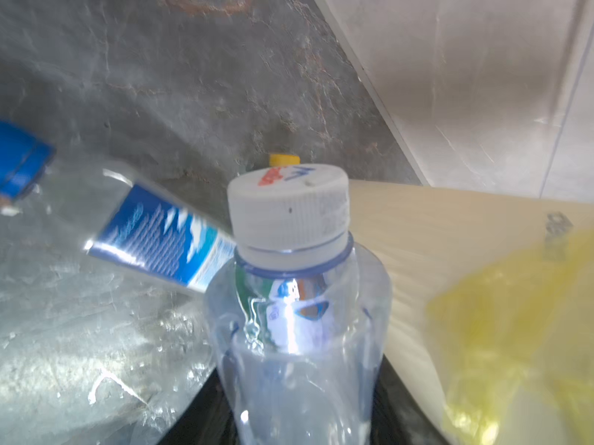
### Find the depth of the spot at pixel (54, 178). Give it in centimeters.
Roughly 15.4 centimeters from the viewpoint.

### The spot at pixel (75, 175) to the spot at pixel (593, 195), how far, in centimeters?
Estimated: 76.3 centimeters.

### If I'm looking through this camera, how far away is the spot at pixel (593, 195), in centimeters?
Roughly 45.4 centimeters from the viewpoint.

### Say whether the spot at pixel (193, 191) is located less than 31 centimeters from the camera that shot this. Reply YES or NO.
YES.

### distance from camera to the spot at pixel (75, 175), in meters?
It's roughly 0.161 meters from the lens.

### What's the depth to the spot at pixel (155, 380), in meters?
Depth: 0.235 meters.

